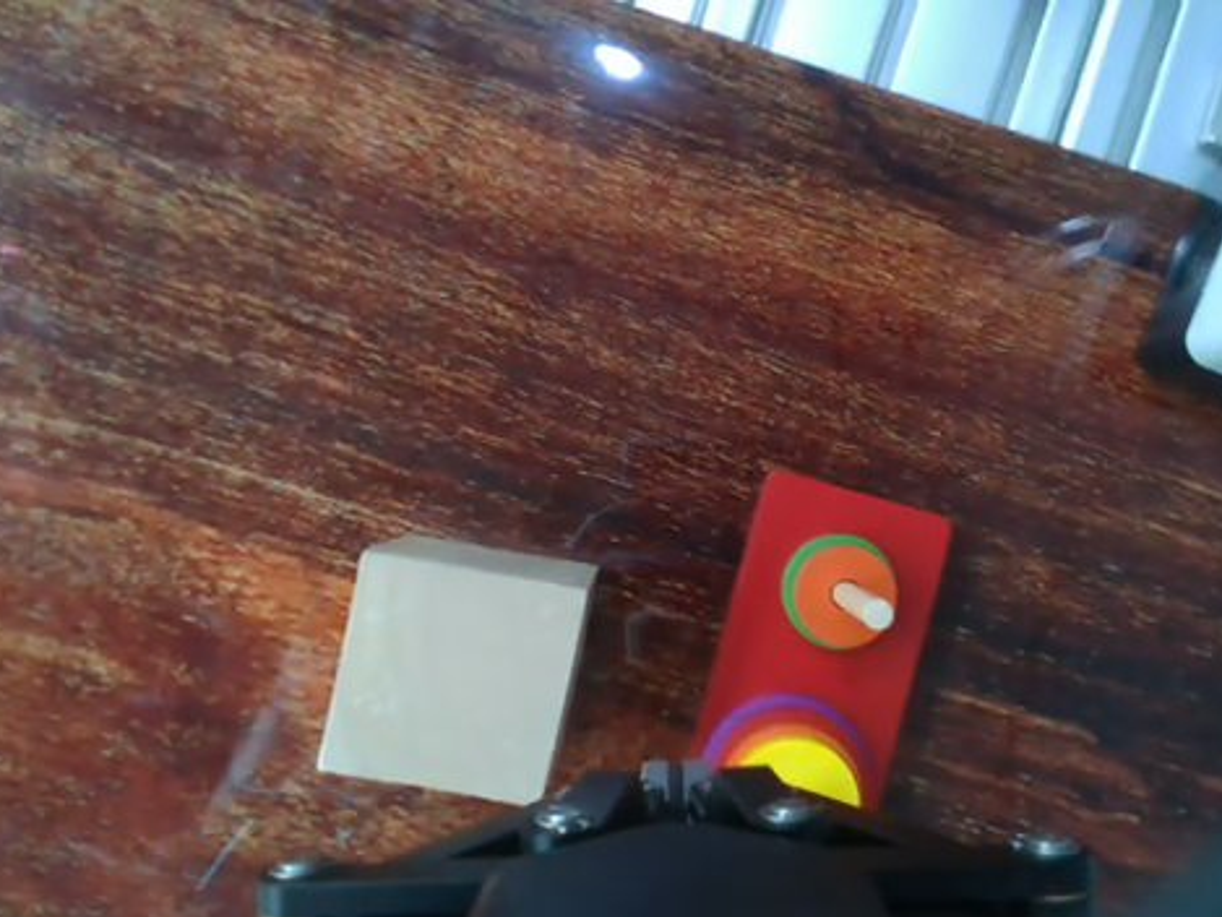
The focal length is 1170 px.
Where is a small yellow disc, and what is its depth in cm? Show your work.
Position in the image: (803, 759)
Opposite edges: (757, 747), (856, 780)
Apparent span = √((856 − 757)² + (780 − 747)²) = 104 px
Actual span ≈ 2.9 cm
Depth = focal length × actual span ÷ apparent span = 1170 × 2.9 ÷ 104 = 32.6 cm
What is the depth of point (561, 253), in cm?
36.6
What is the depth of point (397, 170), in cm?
36.4
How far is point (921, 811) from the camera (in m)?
0.372
